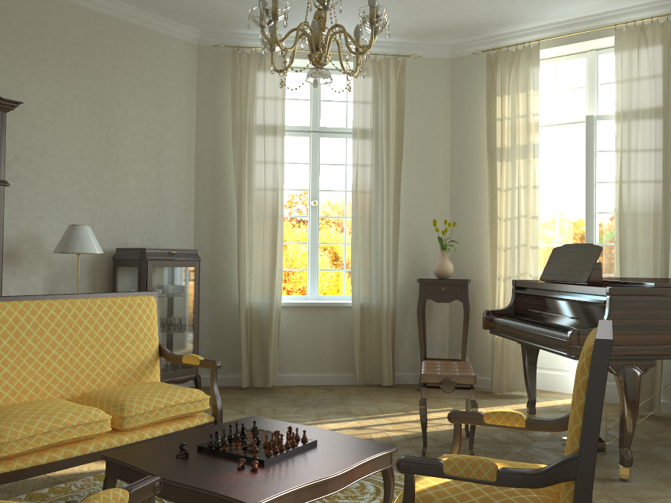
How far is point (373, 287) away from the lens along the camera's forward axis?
6775mm

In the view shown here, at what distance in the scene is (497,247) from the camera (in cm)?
654

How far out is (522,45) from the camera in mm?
6575

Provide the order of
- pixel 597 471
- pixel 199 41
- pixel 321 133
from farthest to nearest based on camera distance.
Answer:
pixel 321 133 → pixel 199 41 → pixel 597 471

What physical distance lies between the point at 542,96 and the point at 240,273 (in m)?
3.59

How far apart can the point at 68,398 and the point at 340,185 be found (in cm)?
424

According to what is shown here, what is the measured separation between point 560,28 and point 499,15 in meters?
0.66

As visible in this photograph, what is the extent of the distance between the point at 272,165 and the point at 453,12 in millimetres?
2266

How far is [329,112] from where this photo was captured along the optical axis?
7.23 m

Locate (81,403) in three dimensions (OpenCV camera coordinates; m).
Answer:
(-1.34, 0.80, 3.48)

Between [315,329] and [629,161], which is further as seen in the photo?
[315,329]

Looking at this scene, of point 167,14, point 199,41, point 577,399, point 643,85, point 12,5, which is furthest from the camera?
point 199,41

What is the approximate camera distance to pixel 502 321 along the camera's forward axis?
5.06 meters

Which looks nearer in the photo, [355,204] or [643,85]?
[643,85]

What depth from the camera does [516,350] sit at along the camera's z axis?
6.41 metres

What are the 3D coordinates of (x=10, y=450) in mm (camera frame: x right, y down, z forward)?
(-1384, 848, 2823)

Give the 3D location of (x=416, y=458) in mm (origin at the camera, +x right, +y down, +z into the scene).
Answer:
(242, 622, 1976)

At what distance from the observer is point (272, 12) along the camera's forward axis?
112 inches

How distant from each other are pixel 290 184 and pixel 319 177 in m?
0.32

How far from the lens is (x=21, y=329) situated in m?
3.40

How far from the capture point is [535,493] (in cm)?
207

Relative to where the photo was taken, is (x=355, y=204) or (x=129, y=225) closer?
(x=129, y=225)

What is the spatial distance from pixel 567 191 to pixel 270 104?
123 inches
